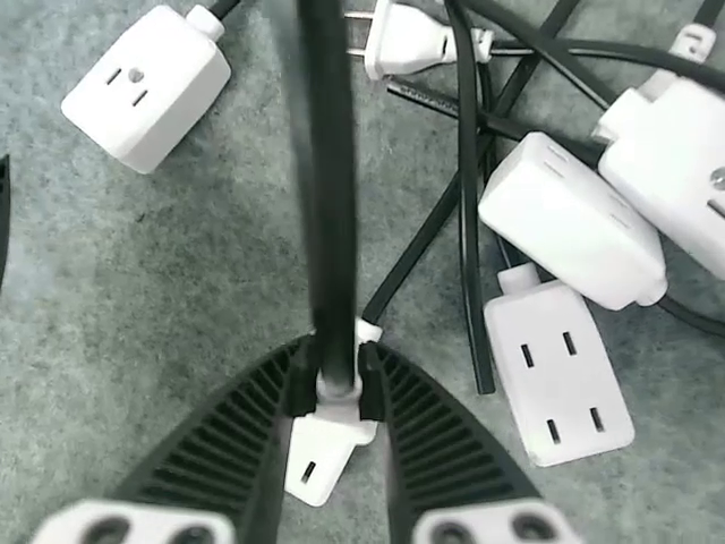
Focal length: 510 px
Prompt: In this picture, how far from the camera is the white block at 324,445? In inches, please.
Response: 6.0 in.

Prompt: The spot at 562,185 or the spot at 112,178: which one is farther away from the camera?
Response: The spot at 112,178.

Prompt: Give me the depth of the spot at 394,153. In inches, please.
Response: 6.7 in.

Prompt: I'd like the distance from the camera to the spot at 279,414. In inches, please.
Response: 3.9 in.

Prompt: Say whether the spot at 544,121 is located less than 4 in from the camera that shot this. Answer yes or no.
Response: No.

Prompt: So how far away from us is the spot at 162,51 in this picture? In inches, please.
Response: 6.4 in.

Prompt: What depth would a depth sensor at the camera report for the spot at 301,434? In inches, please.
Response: 6.0 in.

